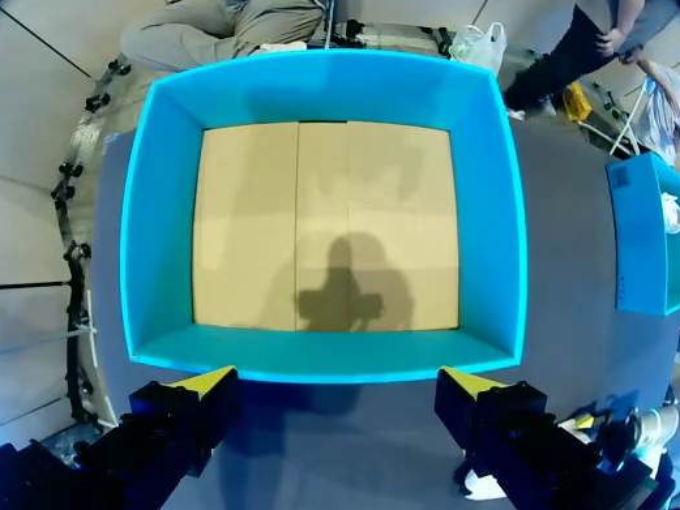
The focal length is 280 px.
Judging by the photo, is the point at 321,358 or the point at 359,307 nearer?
the point at 321,358

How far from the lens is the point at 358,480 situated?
0.33 m

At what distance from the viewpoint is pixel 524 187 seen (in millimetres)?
352

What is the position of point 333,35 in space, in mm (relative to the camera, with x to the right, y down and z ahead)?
(-33, -1142, 1101)

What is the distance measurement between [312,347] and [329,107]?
0.29 meters

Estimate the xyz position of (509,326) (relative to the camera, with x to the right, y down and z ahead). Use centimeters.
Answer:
(15.9, 6.5, 21.6)

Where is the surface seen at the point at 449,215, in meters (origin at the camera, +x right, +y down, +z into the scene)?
(0.145, -0.053, 0.344)

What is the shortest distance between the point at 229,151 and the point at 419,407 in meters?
0.45

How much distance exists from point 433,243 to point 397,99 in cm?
18.7

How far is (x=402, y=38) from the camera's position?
1.24 meters

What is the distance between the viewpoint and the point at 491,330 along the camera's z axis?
252 millimetres

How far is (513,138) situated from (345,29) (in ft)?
4.38

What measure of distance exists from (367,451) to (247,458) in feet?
0.62

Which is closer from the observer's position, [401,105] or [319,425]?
[401,105]

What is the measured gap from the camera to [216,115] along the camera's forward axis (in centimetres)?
31.1

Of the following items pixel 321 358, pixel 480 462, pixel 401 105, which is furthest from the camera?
pixel 401 105

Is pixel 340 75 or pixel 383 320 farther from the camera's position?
pixel 383 320

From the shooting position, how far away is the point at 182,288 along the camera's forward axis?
311 mm

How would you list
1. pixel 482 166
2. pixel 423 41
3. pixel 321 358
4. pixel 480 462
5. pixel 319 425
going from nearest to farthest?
pixel 480 462 → pixel 321 358 → pixel 482 166 → pixel 319 425 → pixel 423 41

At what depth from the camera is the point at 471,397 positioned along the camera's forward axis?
0.227 ft

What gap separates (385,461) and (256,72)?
0.54 meters

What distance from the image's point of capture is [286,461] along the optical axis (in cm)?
32.9

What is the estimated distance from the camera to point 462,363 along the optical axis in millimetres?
207
